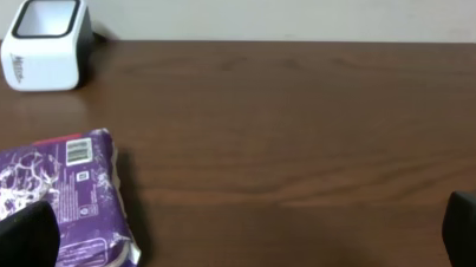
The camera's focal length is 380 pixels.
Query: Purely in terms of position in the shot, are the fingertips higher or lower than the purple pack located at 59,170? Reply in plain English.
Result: The fingertips are lower in the shot.
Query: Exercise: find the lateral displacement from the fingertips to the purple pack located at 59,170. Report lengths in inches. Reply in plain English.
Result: Roughly 5.1 inches to the left.
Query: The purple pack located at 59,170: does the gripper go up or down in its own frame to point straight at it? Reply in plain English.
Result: Move the gripper down.
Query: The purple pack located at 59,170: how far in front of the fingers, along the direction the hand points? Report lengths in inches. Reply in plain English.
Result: About 5.8 inches along the axis.
